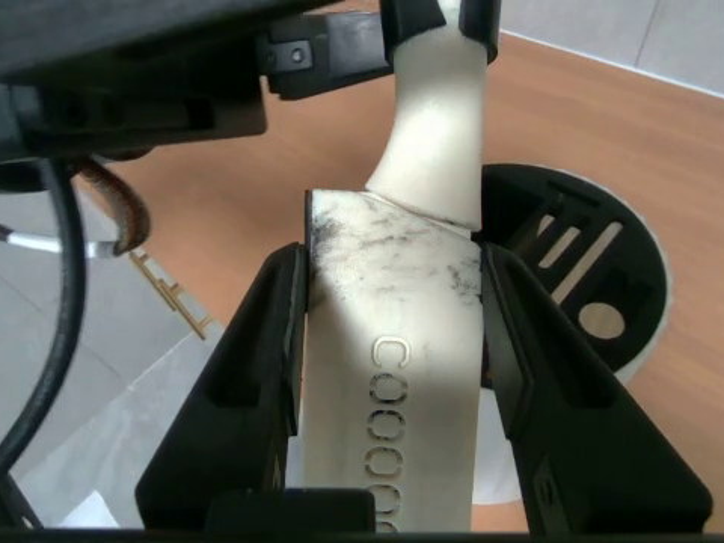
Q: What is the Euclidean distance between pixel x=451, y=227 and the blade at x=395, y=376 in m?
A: 0.040 m
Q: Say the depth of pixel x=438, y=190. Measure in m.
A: 0.125 m
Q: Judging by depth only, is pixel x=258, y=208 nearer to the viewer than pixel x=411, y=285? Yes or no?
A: no
